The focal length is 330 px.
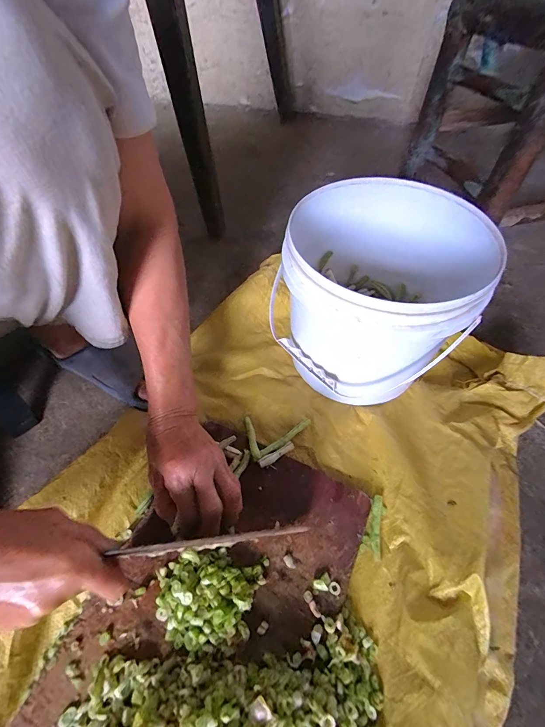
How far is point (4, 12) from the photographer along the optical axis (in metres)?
0.127

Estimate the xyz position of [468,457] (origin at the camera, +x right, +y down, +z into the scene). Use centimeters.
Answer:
(20.1, 9.6, 34.1)

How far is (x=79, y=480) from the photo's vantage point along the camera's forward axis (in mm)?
347

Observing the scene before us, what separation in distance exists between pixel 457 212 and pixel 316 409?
0.278m

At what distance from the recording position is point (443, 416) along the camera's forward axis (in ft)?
1.301

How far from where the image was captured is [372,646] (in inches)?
11.83

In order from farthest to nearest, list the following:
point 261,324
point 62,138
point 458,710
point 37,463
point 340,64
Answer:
point 340,64 → point 261,324 → point 37,463 → point 458,710 → point 62,138

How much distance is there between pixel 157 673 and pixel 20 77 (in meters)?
0.402

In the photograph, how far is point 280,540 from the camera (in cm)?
34.1

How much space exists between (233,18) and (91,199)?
98.3cm

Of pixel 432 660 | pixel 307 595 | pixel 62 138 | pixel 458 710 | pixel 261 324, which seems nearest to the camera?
pixel 62 138

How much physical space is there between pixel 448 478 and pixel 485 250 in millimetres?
237

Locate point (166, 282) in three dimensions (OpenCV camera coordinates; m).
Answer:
(-0.105, -0.081, 0.328)

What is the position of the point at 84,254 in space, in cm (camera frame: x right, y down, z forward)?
(-12.9, -7.5, 22.5)

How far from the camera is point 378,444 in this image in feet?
1.316

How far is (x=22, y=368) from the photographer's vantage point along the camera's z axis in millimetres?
453

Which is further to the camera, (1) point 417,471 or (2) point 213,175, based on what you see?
(2) point 213,175

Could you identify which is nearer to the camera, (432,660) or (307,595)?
(432,660)

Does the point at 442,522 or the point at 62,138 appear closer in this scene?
the point at 62,138

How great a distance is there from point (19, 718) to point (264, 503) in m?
0.254

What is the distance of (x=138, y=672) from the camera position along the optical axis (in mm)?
276

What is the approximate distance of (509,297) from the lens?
0.596 m

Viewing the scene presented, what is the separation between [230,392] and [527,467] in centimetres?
38.1
